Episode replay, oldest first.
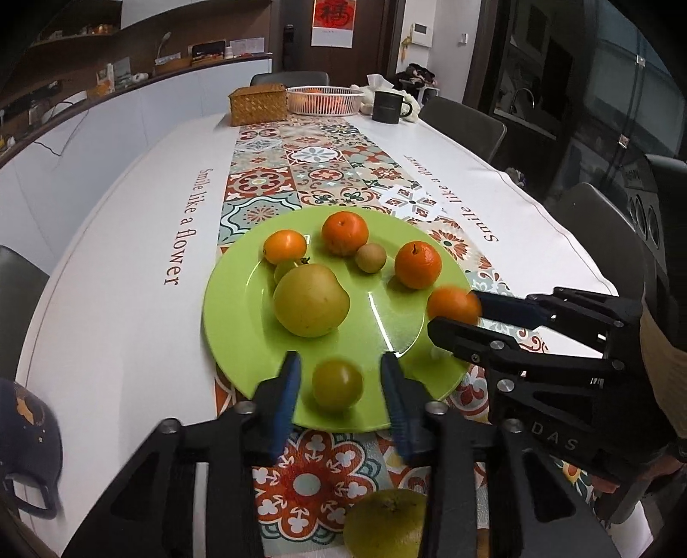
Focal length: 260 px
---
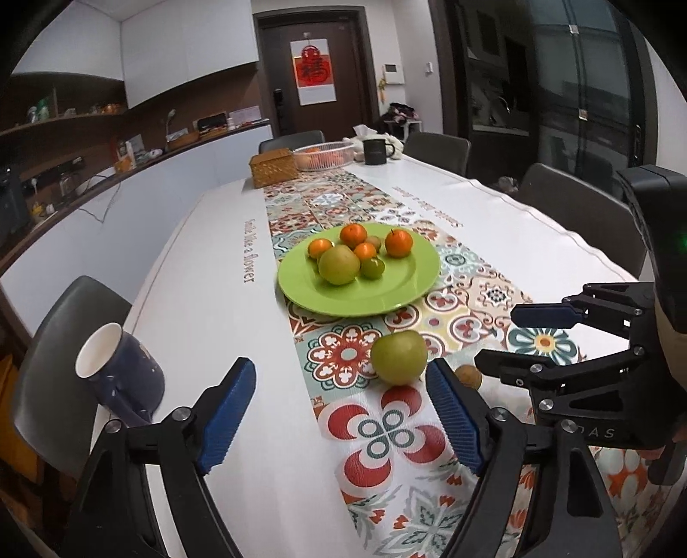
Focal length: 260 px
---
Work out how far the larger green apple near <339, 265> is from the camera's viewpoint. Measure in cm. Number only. 31.1
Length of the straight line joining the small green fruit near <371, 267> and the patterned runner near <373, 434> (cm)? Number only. 20.0
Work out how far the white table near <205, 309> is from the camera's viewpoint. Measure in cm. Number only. 34.3
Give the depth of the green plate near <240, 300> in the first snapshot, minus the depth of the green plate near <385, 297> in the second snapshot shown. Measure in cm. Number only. -10.4
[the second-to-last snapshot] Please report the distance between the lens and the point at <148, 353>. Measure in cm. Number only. 16.7
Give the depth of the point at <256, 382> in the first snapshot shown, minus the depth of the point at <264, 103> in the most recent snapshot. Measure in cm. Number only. -149.4
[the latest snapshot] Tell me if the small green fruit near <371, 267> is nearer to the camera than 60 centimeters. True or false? True.
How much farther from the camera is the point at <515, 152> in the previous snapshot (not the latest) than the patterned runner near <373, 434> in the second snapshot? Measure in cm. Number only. 148.7
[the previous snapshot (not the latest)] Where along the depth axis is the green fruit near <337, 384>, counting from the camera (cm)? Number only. 11.7
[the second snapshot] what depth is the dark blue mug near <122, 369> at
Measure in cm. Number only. 17.8
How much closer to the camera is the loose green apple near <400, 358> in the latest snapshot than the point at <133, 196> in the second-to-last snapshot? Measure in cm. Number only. 12.7
